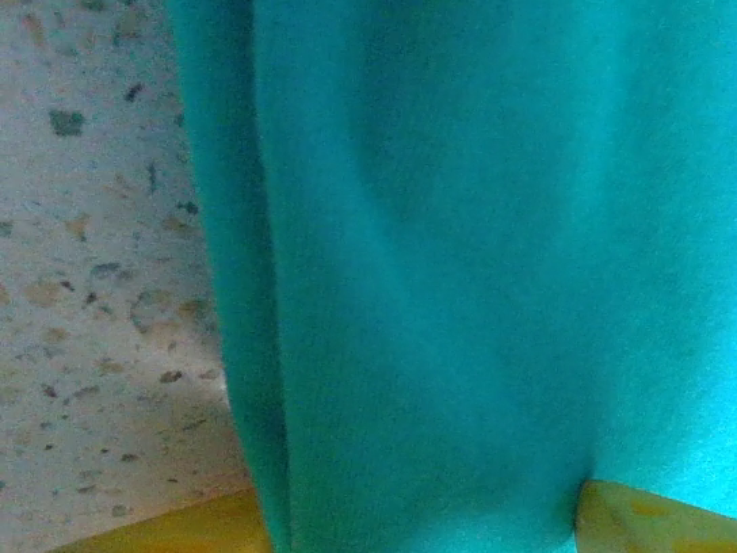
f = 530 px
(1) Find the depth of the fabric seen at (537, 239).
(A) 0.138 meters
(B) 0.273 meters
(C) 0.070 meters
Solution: C
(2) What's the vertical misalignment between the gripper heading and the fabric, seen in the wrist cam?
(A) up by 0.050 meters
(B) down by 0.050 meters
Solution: A
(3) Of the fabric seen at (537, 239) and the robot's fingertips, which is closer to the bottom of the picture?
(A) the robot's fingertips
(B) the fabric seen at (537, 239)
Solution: A
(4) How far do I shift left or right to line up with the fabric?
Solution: right by 0.012 meters
